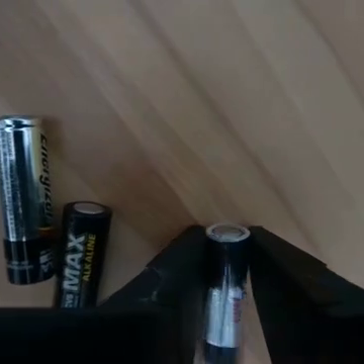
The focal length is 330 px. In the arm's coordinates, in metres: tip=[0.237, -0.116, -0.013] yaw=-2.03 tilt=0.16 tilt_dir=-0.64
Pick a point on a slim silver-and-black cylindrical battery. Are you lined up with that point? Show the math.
Slim silver-and-black cylindrical battery: at (225, 294)
Where the gripper would land: (224, 240)
Gap right in the image ≈ -0.001 m
Gap up in the image ≈ -0.012 m
Image right, in the arm's axes = (cos(yaw), sin(yaw)) = (cos(-2.03), sin(-2.03)) = (-0.443, -0.896)
Image up, in the arm's axes = (-sin(yaw), cos(yaw)) = (0.896, -0.443)
Move = gap right * image right + gap up * image up = -0.001 * (-0.443, -0.896) + (-0.012) * (0.896, -0.443) = (-0.010, 0.006) m
New position = tip + move = (0.237, -0.116) + (-0.010, 0.006) = (0.227, -0.110) m
Distance to move = sqrt((-0.010)^2 + 0.006^2) = 0.012 m
Lined up (within 0.02 m)? 0.012 < 0.02, so yes
